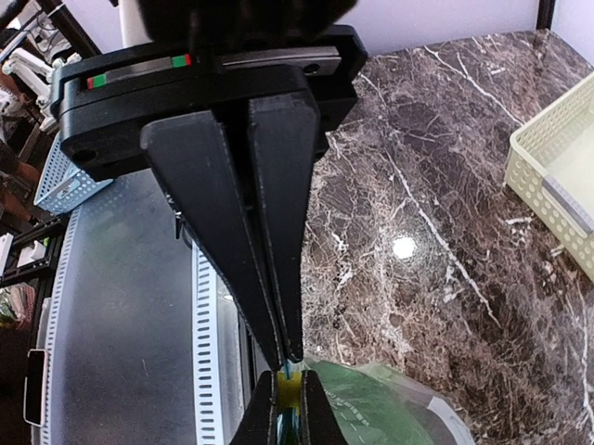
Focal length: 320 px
Any idea how far the slider at (x=290, y=394) is from the point at (x=388, y=98)? Give it in m. Round it. Format: JSON -> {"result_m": 0.51}
Tell me which of the point at (x=75, y=176) and the slider at (x=290, y=394) sits nearer to the lens. Format: JSON -> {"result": "slider at (x=290, y=394)"}
Is the point at (x=388, y=98) further away from the camera than the point at (x=307, y=276)? Format: JSON -> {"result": true}
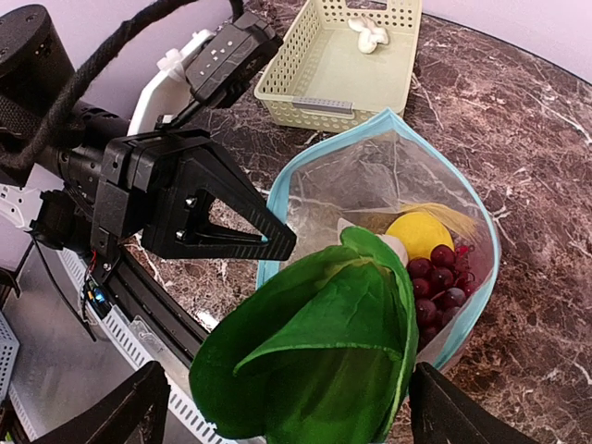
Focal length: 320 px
Any idea how far the point at (x=508, y=173) is from the bok choy at (x=314, y=342)? Give it in m. Round it. Format: JSON -> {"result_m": 0.42}
Tell me which of the bok choy at (x=314, y=342) and the point at (x=113, y=137) sits nearer to the lens. Format: JSON -> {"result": "bok choy at (x=314, y=342)"}
Is the point at (x=55, y=407) further away from the camera than the point at (x=192, y=229)? Format: JSON -> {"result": true}
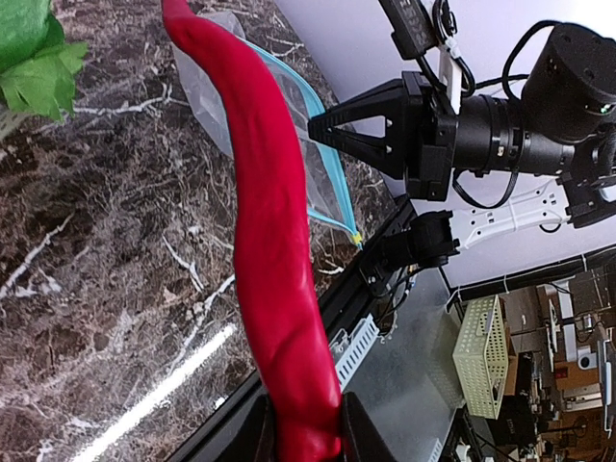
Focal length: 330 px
Any idea how far the long red chilli at (x=270, y=213) is from the point at (x=135, y=106)? Give it in m. Round it. Format: JSON -> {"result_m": 0.33}
Tell me which of the point at (x=34, y=95) and the long red chilli at (x=270, y=213) sits nearer to the lens. Format: JSON -> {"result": "long red chilli at (x=270, y=213)"}
Is the point at (x=189, y=424) further away from the camera than the point at (x=554, y=47)? Format: JSON -> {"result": true}
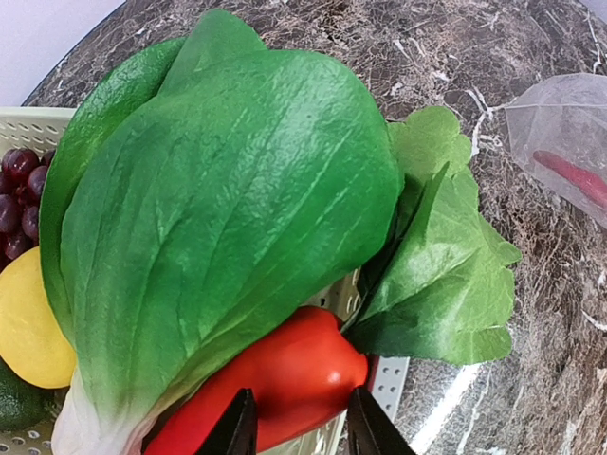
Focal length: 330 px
Any idea how far the point at (x=300, y=253) is from the leafy greens at (x=218, y=208)? Give it in m. Round it. Format: JSON -> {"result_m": 0.02}
Tell me which of the red pepper at (x=284, y=380) and the leafy greens at (x=218, y=208) sits nearer to the lens. Format: JSON -> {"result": "leafy greens"}
Is the point at (x=397, y=298) further away from the camera than the point at (x=559, y=354)? Format: JSON -> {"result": false}
